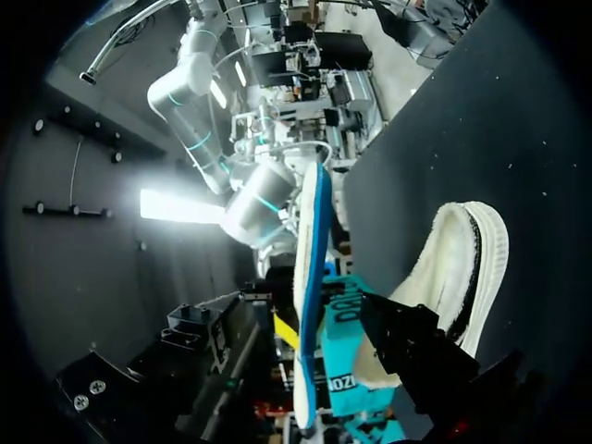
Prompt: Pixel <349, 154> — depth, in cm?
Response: The depth is 292.7 cm.

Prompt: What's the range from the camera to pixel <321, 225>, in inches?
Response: Close to 4.1 in.

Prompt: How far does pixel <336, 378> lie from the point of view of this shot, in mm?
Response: Its depth is about 312 mm.

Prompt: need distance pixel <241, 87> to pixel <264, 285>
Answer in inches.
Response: Just about 253.2 in.

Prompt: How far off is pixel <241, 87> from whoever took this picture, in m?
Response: Pixel <241, 87> sits about 4.640 m away.

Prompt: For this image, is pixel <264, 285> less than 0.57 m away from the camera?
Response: yep

